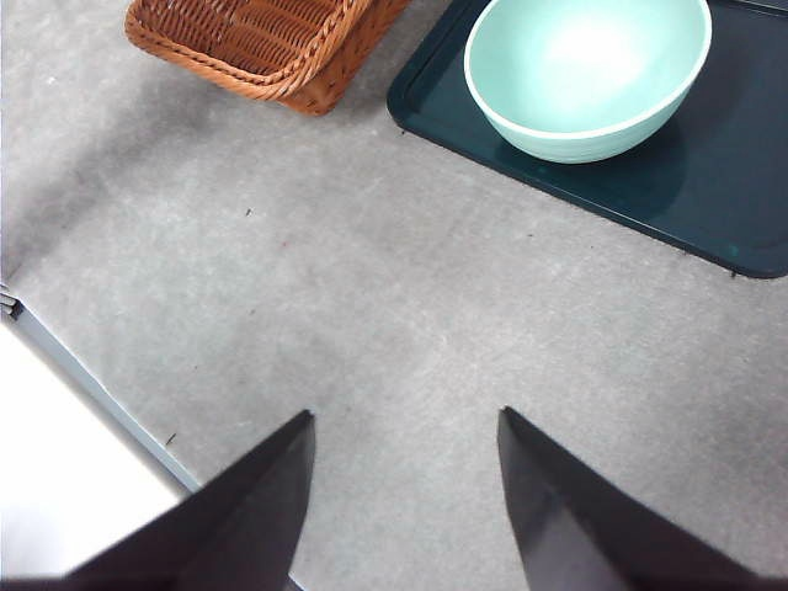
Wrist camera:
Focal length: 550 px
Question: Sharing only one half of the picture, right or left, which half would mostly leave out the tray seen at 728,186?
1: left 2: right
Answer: 1: left

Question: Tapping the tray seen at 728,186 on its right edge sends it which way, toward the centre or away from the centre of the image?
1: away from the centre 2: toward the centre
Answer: 2: toward the centre

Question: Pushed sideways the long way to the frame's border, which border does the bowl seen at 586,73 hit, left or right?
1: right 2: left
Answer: 2: left

